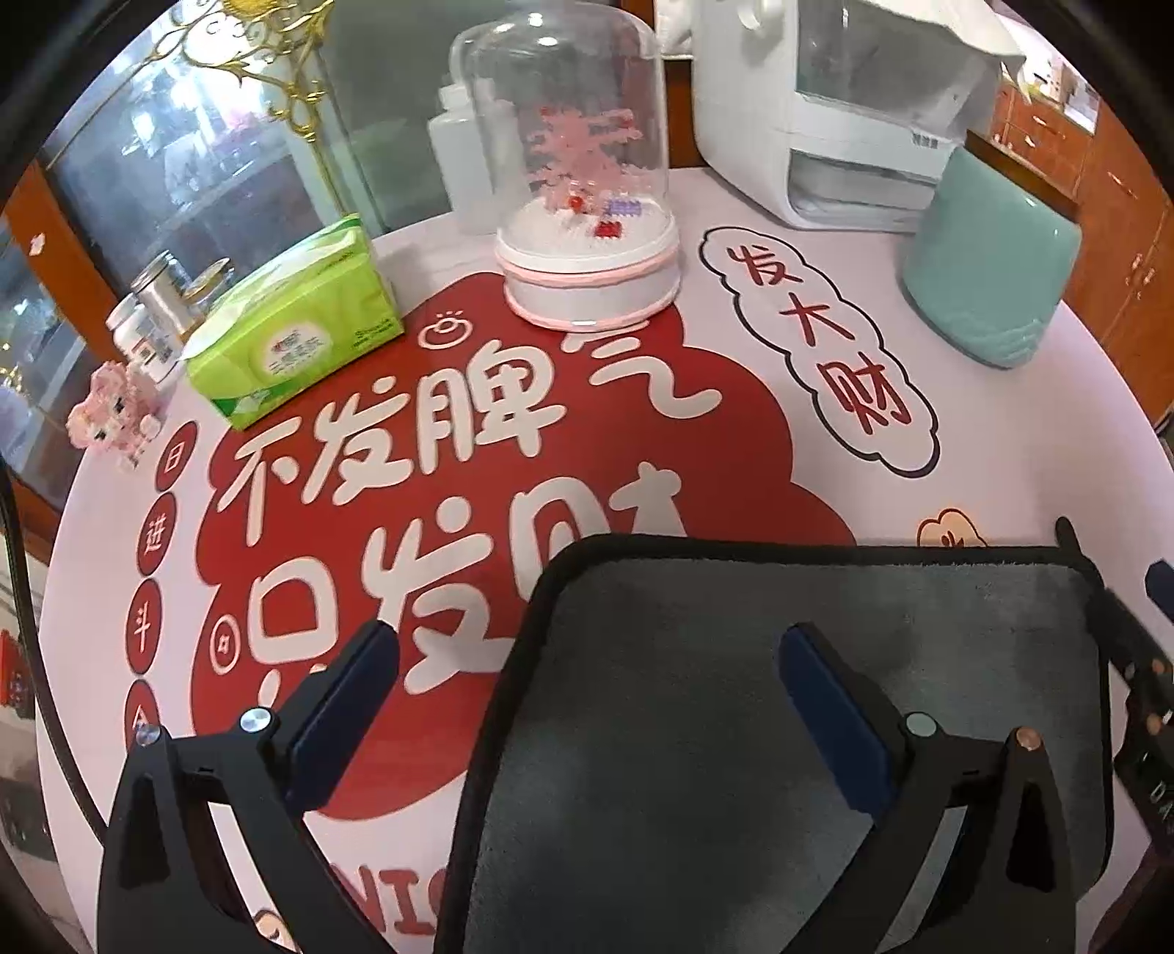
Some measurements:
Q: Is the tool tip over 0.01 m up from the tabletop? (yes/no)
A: yes
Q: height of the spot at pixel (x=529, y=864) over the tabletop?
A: 0.02 m
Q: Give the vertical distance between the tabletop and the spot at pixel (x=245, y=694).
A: 0.00 m
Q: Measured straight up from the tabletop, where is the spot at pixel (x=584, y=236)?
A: 0.05 m
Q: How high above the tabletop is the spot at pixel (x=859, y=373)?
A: 0.00 m
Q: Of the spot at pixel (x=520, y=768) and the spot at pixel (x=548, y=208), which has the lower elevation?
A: the spot at pixel (x=520, y=768)
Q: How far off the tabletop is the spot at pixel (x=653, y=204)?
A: 0.05 m
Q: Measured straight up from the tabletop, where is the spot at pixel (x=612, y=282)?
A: 0.03 m
